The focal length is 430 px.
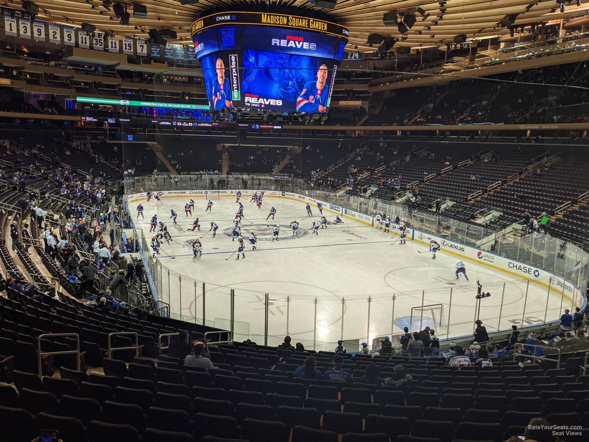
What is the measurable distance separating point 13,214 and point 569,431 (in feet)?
78.1

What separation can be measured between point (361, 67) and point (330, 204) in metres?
23.2

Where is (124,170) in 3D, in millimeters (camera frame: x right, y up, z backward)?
(-12465, 3700, -31626)

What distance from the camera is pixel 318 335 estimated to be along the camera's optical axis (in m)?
12.3

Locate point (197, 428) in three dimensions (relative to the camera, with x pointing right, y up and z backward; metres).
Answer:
(-0.91, -1.95, -4.06)

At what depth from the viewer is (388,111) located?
47.5 metres

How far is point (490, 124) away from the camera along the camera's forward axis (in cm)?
3317

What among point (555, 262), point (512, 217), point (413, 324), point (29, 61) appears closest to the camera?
point (413, 324)

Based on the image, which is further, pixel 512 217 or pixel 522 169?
pixel 522 169

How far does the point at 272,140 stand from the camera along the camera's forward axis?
2002 inches

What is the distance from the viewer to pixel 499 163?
32120 millimetres

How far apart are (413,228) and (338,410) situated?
22.0 meters

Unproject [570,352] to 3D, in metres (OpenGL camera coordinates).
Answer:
(6.50, -3.09, -10.14)

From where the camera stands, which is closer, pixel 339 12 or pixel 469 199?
pixel 339 12

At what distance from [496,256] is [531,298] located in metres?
6.83

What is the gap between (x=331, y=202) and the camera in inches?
1436

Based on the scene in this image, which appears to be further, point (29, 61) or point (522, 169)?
point (29, 61)

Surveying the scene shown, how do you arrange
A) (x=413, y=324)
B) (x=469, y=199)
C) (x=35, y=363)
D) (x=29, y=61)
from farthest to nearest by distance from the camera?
1. (x=29, y=61)
2. (x=469, y=199)
3. (x=413, y=324)
4. (x=35, y=363)

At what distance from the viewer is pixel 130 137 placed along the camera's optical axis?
1974 inches

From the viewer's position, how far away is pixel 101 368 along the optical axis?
6886 mm

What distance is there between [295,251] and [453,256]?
27.2ft

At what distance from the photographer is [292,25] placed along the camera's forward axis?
18.8 metres

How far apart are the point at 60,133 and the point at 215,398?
48.9m
